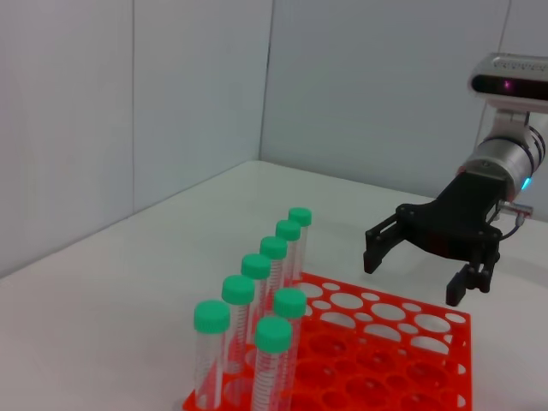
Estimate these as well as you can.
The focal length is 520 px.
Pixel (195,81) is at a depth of 77.9 centimetres.
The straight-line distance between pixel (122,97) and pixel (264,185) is 32.1 centimetres.
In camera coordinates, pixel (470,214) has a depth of 49.4 centimetres.
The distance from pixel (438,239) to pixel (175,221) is 36.4 centimetres.
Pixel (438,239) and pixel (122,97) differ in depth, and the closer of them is pixel (438,239).
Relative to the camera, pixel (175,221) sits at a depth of 71.1 centimetres.
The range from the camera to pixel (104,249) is 61.1 centimetres.
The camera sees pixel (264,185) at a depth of 89.1 centimetres.
